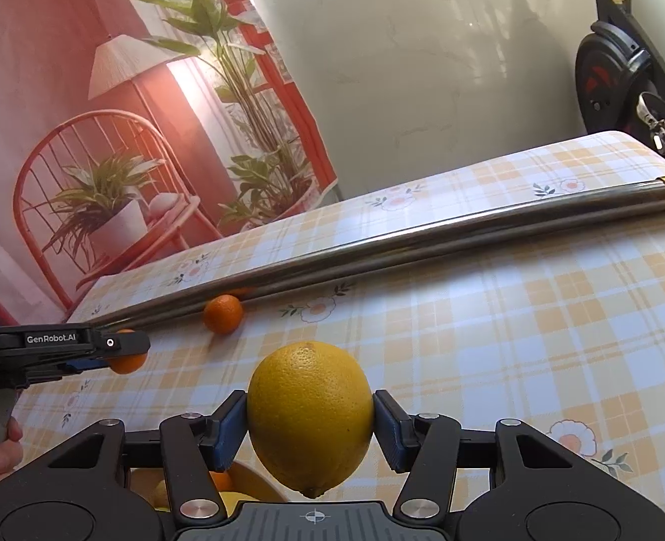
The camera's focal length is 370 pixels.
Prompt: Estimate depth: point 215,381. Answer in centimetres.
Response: 28.7 centimetres

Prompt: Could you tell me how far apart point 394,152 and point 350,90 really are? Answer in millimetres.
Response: 281 millimetres

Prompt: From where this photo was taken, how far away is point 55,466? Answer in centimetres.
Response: 5.6 centimetres

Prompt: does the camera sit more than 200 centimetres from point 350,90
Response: no

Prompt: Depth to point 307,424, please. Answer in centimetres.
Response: 10.0 centimetres

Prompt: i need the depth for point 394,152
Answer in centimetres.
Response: 132.9 centimetres

